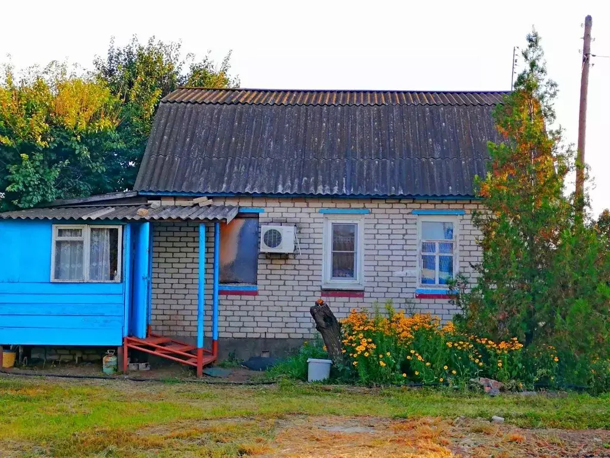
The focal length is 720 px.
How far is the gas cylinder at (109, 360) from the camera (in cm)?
1189.1
